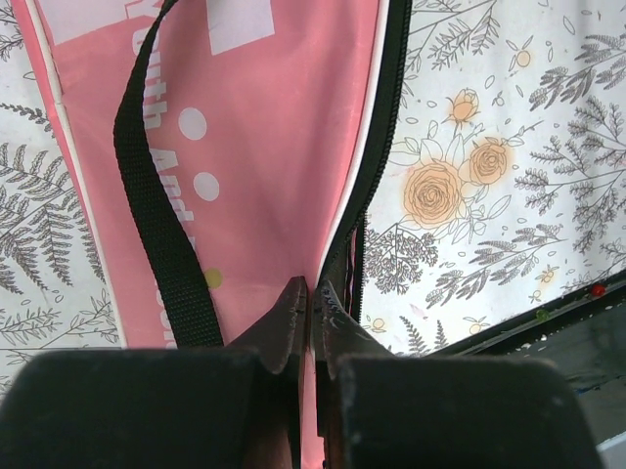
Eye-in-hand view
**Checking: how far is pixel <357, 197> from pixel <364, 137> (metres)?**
0.020

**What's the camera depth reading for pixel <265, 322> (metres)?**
0.098

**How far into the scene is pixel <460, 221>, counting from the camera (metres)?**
0.246

